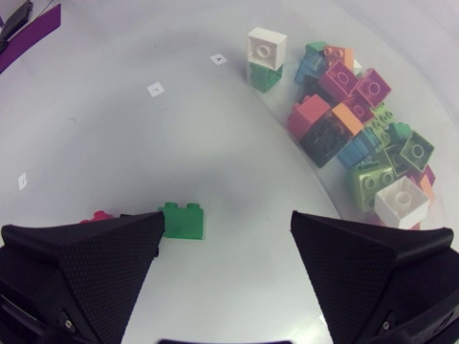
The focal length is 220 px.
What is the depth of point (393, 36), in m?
0.308
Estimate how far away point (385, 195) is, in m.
0.113
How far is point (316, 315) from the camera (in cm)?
13.8
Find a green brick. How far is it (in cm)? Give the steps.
Position in the image: (184, 220)
Edge pixels: (181, 207), (181, 238)
Size in the image = 238 - 207 = 31 px
Actual size ≈ 2.1 cm
Distance from the camera = focal length * actual size / size in the image = 220 * 2.1 / 31 = 14.9 cm
